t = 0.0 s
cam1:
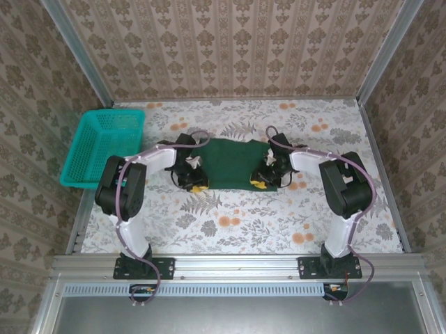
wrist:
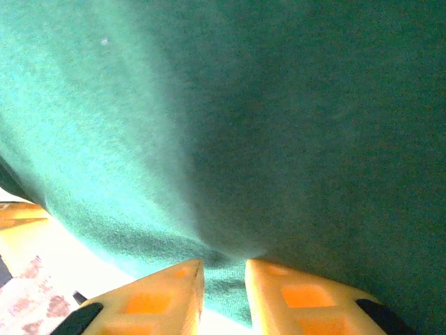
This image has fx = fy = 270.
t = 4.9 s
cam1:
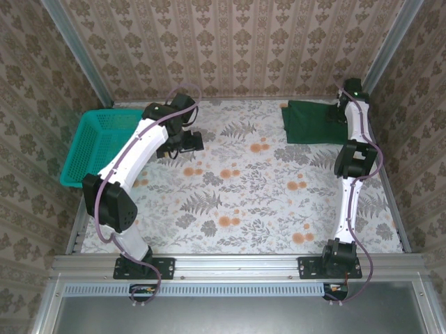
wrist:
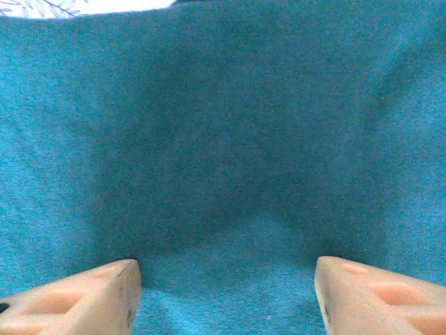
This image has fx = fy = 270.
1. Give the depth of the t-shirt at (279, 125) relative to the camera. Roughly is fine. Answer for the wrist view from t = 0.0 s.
66 mm.
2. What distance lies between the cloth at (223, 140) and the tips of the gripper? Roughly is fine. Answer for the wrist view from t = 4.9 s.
Estimated at 45 mm.
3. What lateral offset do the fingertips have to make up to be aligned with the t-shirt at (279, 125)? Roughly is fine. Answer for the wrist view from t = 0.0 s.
About 12 mm right, I think.
